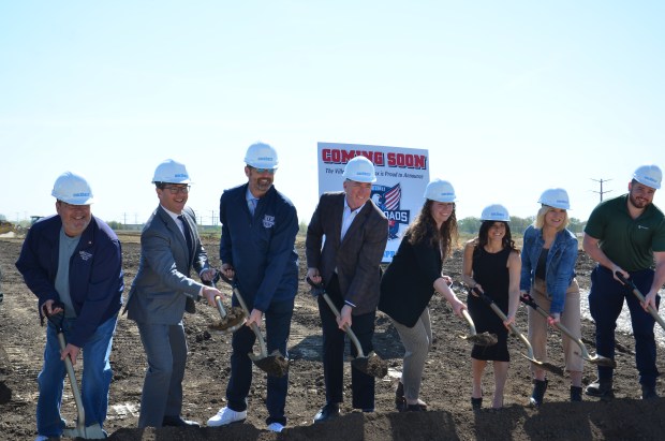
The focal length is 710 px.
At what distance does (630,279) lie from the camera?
6.60 m

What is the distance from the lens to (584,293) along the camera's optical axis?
14578 millimetres

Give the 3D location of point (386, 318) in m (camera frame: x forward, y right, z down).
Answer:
(11.46, 0.87, 1.57)

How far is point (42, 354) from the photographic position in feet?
27.9

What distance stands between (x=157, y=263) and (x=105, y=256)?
0.35 m

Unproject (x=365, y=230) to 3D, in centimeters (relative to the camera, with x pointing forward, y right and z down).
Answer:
(557, 26, 8)

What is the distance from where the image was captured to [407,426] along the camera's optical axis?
17.4ft

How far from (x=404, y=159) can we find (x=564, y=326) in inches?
188

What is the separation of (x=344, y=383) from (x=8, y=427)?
3.22 meters

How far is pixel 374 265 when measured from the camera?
561 centimetres

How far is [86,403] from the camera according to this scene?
5.02m

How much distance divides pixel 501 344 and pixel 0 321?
8164 mm

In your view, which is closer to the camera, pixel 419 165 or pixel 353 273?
pixel 353 273

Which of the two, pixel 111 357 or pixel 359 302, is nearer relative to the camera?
pixel 359 302

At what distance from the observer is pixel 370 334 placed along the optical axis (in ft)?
18.9

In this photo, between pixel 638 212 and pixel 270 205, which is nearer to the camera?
pixel 270 205

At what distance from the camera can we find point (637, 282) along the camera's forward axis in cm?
666

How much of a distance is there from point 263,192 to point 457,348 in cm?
499

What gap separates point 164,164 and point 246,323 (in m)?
1.29

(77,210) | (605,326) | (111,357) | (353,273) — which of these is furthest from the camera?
(111,357)

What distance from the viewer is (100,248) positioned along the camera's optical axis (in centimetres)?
492

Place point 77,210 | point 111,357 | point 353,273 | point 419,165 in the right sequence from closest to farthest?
point 77,210 → point 353,273 → point 111,357 → point 419,165

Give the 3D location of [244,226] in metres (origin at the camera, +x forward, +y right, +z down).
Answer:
(5.43, -0.67, 0.05)
